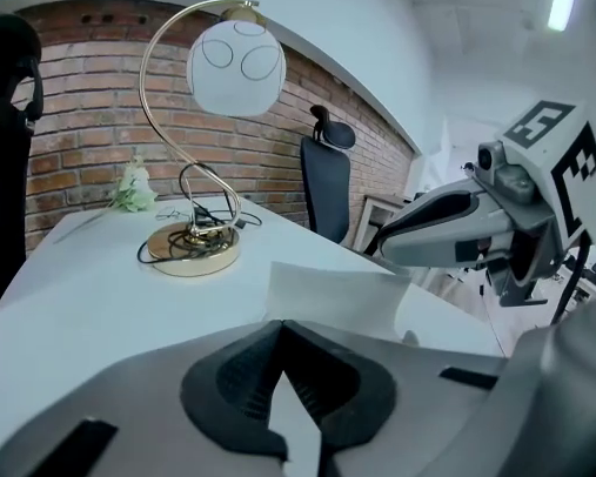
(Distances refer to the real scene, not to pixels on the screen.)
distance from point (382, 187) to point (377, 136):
593 millimeters
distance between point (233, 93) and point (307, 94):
818 millimeters
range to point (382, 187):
1806 millimeters
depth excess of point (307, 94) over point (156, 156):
296 millimeters
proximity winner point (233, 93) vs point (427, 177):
point (233, 93)
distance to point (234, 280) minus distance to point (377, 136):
-1143 millimeters
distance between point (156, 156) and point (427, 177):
3394 millimeters
